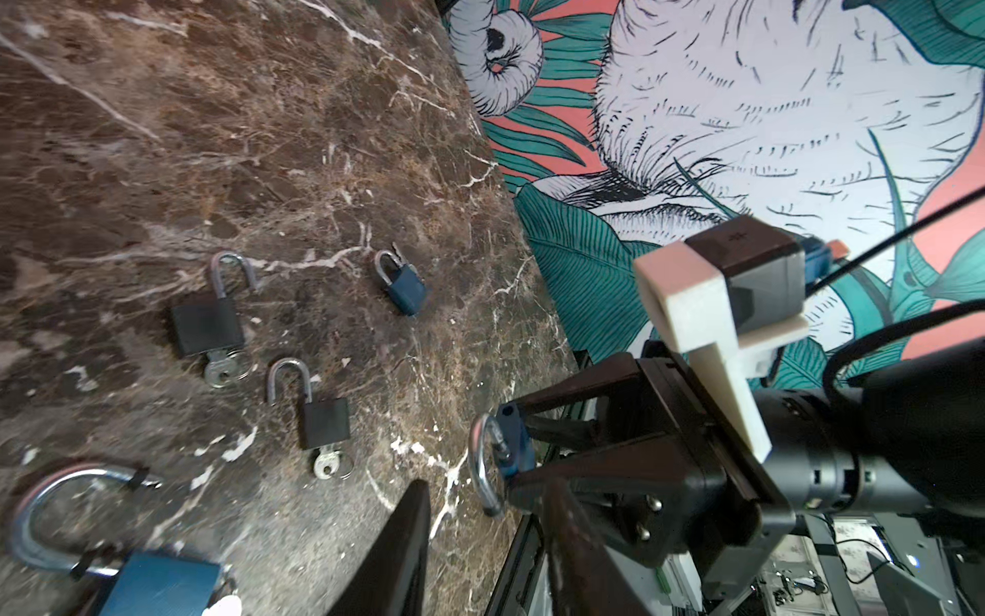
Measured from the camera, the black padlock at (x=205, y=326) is eight inches away.
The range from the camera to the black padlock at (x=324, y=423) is nine inches.
